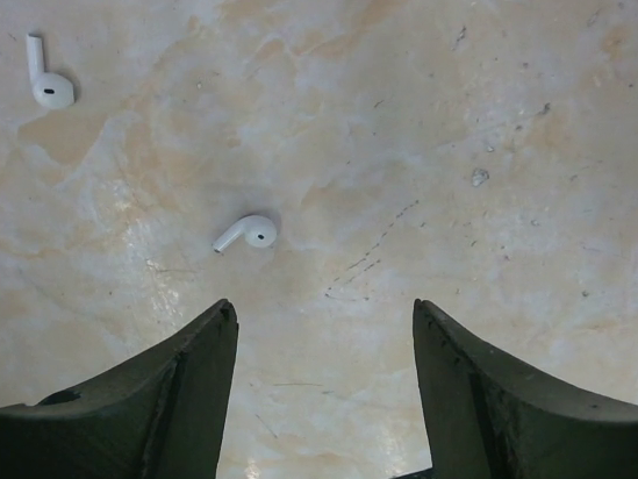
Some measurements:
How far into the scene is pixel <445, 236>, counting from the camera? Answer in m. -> That's 0.232 m.
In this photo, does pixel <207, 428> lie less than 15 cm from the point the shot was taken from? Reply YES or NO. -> YES
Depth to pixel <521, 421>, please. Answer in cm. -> I'd estimate 6.5 cm.
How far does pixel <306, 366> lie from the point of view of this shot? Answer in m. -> It's 0.249 m away.
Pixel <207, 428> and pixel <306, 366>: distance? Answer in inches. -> About 5.6 in.
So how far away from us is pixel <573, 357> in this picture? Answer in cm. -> 25.1 cm.
